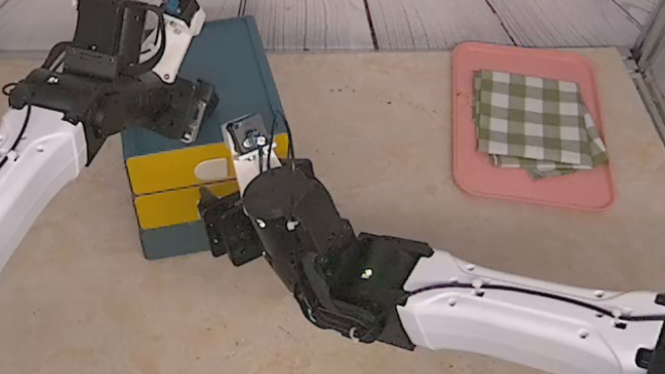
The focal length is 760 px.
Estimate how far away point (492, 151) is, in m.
1.10
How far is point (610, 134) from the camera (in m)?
1.12
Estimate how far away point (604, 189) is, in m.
1.06
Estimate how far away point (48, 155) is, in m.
0.57
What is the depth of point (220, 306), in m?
0.95
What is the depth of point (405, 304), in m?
0.57
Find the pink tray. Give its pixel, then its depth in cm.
(591, 188), 106.4 cm
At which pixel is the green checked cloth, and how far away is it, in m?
(531, 123), 1.127 m
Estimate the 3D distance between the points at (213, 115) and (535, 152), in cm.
51.1
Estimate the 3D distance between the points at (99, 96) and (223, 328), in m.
0.43
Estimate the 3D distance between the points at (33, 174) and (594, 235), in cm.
78.9
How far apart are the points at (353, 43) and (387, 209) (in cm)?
32.8
